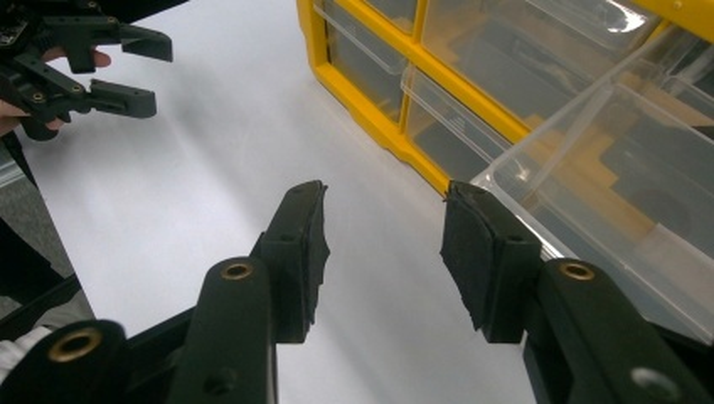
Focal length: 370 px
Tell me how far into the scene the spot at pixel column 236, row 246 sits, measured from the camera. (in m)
around 0.307 metres
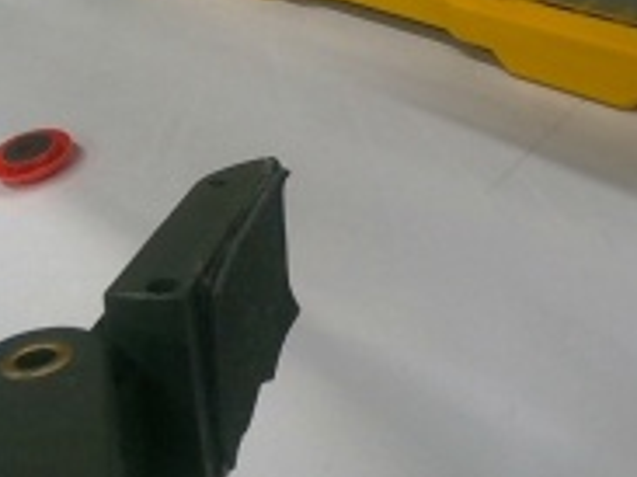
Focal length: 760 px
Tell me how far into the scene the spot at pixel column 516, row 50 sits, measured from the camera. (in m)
around 0.269 metres
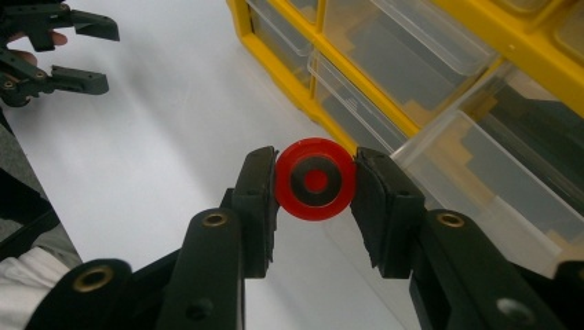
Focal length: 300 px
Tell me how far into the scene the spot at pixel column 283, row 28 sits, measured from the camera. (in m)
around 0.275 metres
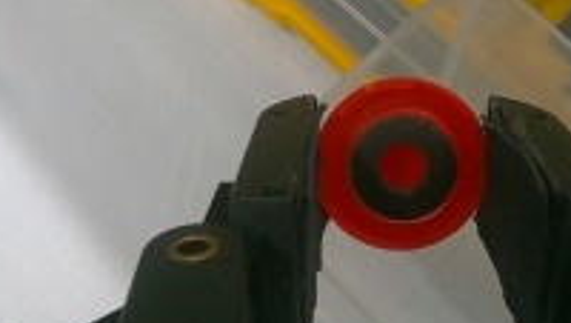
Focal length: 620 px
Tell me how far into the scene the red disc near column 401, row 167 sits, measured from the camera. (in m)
around 0.089 metres
